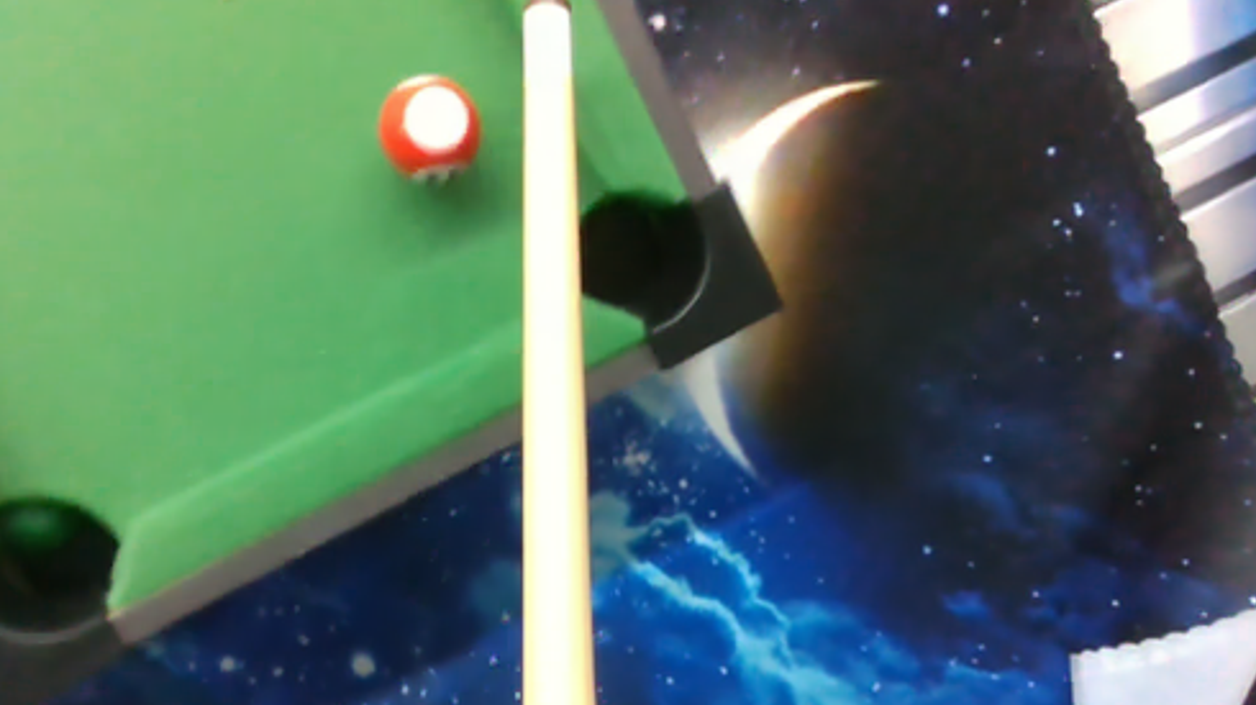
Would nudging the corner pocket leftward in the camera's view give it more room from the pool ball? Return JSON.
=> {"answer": "no"}
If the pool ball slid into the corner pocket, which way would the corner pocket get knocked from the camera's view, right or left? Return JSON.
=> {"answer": "right"}
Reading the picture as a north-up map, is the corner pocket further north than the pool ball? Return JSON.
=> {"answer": "no"}
